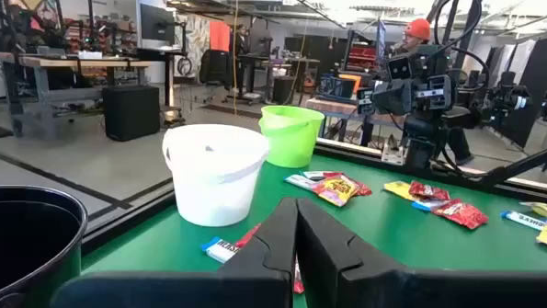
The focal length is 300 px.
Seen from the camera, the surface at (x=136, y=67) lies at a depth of 143.6 inches.
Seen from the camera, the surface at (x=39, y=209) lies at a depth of 9.5 inches.
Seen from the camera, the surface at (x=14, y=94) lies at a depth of 126.5 inches.
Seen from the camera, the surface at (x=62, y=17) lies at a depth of 133.4 inches.
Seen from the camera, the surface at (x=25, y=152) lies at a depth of 110.9 inches.
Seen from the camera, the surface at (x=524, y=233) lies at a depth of 19.2 inches.
